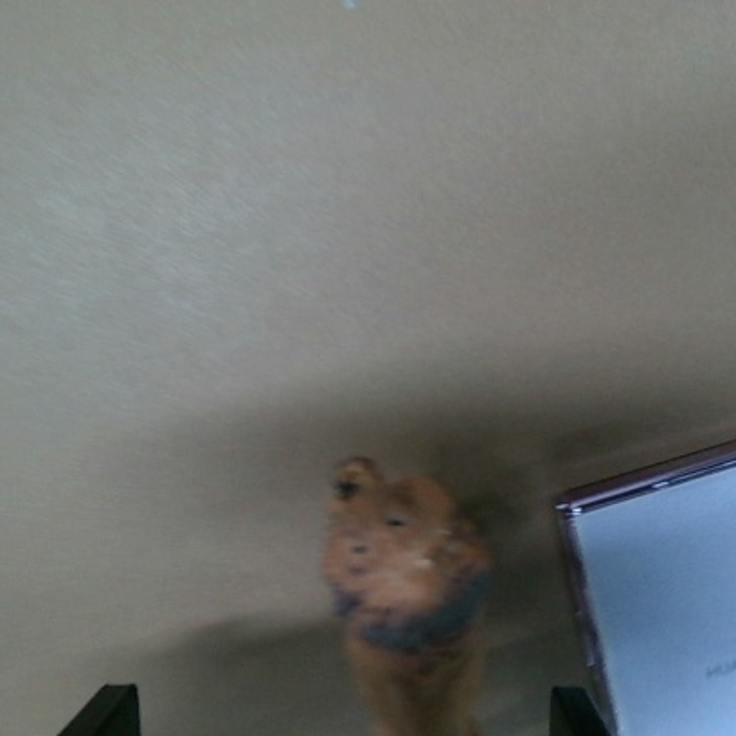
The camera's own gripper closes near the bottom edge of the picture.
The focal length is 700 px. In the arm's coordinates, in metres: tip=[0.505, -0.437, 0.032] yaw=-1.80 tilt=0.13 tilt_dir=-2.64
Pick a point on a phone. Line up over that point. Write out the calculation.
Phone: at (717, 603)
Going straight down, the gripper lands at: (343, 629)
Offset right in the image ≈ 0.105 m
Offset up in the image ≈ 0.007 m
Image right, in the arm's axes = (cos(yaw), sin(yaw)) = (cos(-1.80), sin(-1.80)) = (-0.227, -0.974)
Image up, in the arm's axes = (-sin(yaw), cos(yaw)) = (0.974, -0.227)
Move = offset right × image right + offset up × image up = 0.105 × (-0.227, -0.974) + 0.007 × (0.974, -0.227) = (-0.017, -0.104) m
Goal = tip + move = (0.505, -0.437) + (-0.017, -0.104) = (0.488, -0.541) m
Length of the move = √((-0.017)² + (-0.104)²) = 0.105 m
Lined up to begin with (within 0.02 m)? 0.105 ≥ 0.02, so no
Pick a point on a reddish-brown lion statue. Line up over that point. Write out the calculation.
Reddish-brown lion statue: at (414, 664)
Going straight down, the gripper lands at: (343, 629)
Offset right in the image ≈ 0.015 m
Offset up in the image ≈ 0.017 m (as if seen from straight overhead; perspective puts the point's pixel below the landing spot)
Image right, in the arm's axes = (cos(yaw), sin(yaw)) = (cos(-1.80), sin(-1.80)) = (-0.227, -0.974)
Image up, in the arm's axes = (-sin(yaw), cos(yaw)) = (0.974, -0.227)
Move = offset right × image right + offset up × image up = 0.015 × (-0.227, -0.974) + 0.017 × (0.974, -0.227) = (0.013, -0.018) m
Goal = tip + move = (0.505, -0.437) + (0.013, -0.018) = (0.518, -0.455) m
Length of the move = √(0.013² + (-0.018)²) = 0.022 m
Lined up to begin with (within 0.02 m)? 0.022 ≥ 0.02, so no
